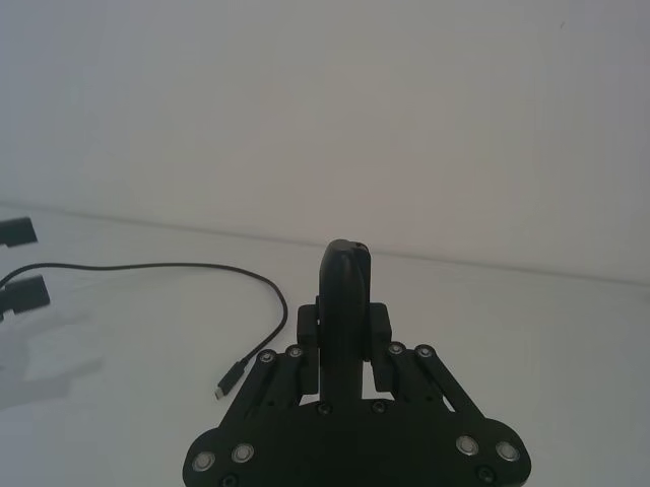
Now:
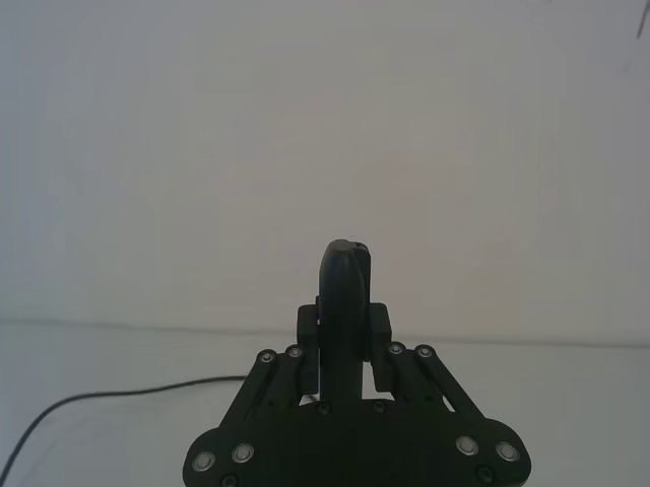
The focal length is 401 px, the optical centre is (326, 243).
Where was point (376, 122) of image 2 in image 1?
[344, 41]
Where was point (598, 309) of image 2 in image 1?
[509, 236]
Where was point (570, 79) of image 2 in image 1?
[516, 25]
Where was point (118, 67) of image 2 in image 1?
out of view
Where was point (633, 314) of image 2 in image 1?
[535, 242]
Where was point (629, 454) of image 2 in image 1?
[496, 332]
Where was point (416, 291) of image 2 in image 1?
[362, 204]
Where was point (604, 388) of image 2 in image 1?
[496, 292]
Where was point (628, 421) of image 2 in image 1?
[504, 314]
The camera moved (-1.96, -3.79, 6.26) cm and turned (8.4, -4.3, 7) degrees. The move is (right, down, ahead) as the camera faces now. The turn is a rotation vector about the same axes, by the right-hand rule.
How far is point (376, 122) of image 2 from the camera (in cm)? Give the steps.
Same point in image 1: (344, 41)
Lens distortion: small
With the camera's turn undone = (344, 41) rotated by (-8.4, 4.3, -7) degrees = (352, 107)
Shift in x = 352 - 376 = -24 px
Pixels from centre = 352 - 326 = 26 px
Depth = (focal length * move right - pixels from centre * move ahead) / shift = (401 * (-1.96) - 26 * 6.26) / (-24) = (-785.96 - 162.76) / (-24) = -948.72 / (-24) = 39.5 cm
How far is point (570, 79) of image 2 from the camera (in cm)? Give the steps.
Same point in image 1: (516, 25)
Lens distortion: small
With the camera's turn undone = (516, 25) rotated by (-8.4, 4.3, -7) degrees = (515, 68)
Shift in x = 515 - 570 = -55 px
Pixels from centre = 515 - 326 = 189 px
Depth = (focal length * move right - pixels from centre * move ahead) / shift = (401 * (-1.96) - 189 * 6.26) / (-55) = (-785.96 - 1183.14) / (-55) = -1969.1 / (-55) = 35.8 cm
